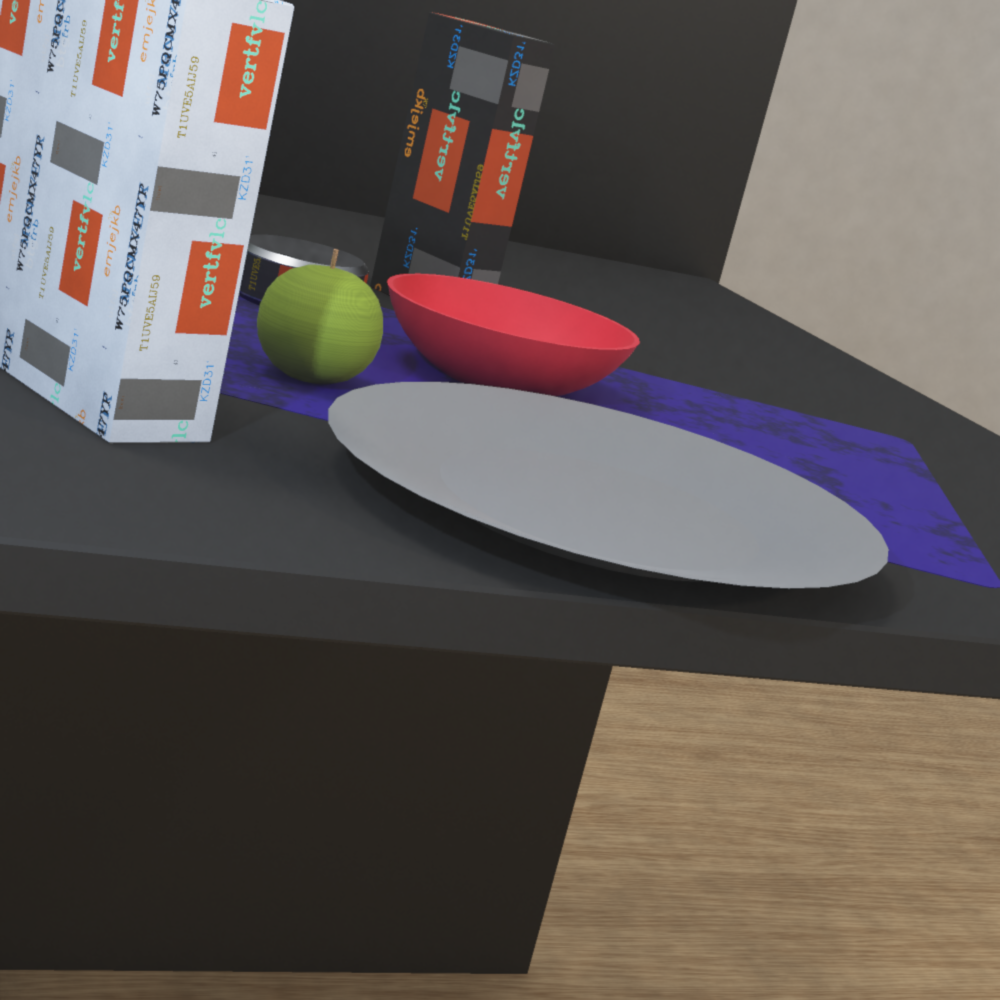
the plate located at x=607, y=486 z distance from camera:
82.6 cm.
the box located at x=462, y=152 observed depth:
112.3 cm.
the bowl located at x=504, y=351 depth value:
93.3 cm.
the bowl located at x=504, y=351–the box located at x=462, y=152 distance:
24.4 cm.
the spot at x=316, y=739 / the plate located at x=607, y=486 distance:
95.6 cm.
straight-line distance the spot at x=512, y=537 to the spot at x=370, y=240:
73.3 cm.
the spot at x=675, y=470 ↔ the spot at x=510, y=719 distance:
95.0 cm.
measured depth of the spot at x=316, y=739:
171.6 cm.
